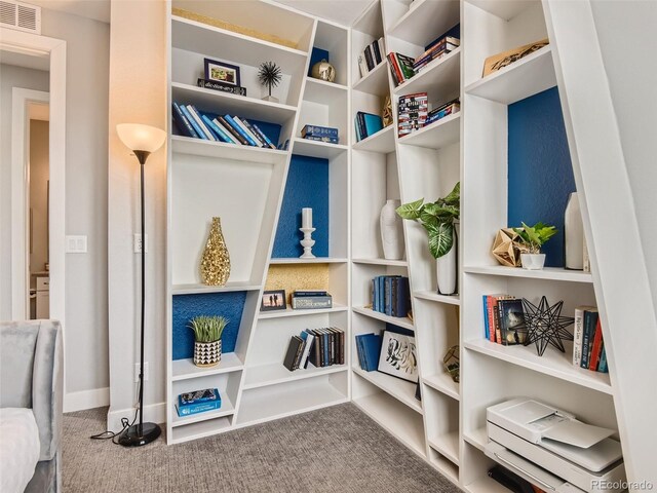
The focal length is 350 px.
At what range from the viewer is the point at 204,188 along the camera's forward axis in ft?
7.33

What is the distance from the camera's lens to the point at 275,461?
1.72 m

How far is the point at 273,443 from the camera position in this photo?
188cm

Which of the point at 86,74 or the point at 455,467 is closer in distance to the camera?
the point at 455,467

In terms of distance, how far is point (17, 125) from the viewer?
2.63 metres

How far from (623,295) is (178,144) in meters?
2.05

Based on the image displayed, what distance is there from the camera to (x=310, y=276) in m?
2.56

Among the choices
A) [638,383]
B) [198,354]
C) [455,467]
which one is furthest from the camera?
[198,354]

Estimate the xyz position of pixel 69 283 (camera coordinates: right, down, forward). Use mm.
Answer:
(-1624, 235, 2195)

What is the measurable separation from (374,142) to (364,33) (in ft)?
2.62

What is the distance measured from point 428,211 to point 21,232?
305 centimetres

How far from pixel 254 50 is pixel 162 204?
3.56 feet

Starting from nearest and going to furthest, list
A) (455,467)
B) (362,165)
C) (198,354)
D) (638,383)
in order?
(638,383), (455,467), (198,354), (362,165)

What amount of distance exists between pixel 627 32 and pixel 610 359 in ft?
3.17

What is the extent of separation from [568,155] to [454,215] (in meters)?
0.49

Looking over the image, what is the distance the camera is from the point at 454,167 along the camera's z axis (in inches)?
76.4

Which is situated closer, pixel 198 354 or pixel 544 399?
pixel 544 399

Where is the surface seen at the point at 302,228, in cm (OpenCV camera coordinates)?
(-18, -12, 243)

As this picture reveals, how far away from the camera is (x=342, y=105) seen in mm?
2436

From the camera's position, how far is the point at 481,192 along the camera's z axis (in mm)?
1551

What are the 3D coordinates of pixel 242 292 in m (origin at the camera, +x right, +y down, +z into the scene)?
(-0.58, 0.31, 2.37)

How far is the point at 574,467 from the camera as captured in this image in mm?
1118
